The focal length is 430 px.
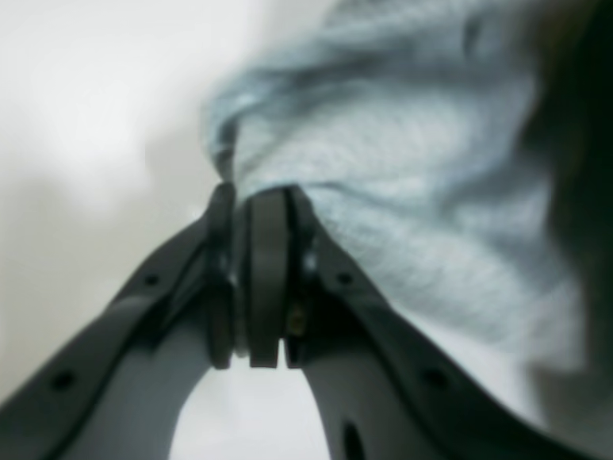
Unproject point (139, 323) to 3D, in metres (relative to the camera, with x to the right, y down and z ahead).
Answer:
(-0.029, 0.016, 0.071)

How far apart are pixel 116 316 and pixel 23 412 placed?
0.021 m

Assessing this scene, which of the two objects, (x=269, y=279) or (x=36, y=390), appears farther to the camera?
(x=269, y=279)

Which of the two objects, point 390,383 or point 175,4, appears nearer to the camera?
point 390,383

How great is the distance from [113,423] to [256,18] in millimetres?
205

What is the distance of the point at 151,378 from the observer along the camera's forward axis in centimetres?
7.4

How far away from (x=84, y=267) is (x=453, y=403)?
172 mm

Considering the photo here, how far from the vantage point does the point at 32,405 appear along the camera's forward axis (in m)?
0.054

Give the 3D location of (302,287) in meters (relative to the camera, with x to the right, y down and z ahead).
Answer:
(-0.001, 0.013, 0.094)

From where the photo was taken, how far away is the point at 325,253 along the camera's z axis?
9.7 cm

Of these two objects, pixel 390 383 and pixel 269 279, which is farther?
pixel 269 279

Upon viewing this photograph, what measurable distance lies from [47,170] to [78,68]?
5.5 cm

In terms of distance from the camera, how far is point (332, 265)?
0.093 metres

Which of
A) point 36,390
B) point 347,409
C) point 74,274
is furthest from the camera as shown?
point 74,274

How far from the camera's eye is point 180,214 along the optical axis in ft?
0.629

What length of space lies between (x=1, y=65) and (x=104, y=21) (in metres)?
0.058

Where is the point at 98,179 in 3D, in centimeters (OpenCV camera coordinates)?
(-10.0, -2.4, 19.6)

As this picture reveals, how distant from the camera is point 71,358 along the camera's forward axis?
0.062 m

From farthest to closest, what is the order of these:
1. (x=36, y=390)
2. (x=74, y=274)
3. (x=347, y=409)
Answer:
1. (x=74, y=274)
2. (x=347, y=409)
3. (x=36, y=390)

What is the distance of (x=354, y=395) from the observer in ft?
0.254

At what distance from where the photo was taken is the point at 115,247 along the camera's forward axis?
0.188 m

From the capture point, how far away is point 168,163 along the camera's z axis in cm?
19.9

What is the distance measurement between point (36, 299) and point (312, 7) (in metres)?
0.192
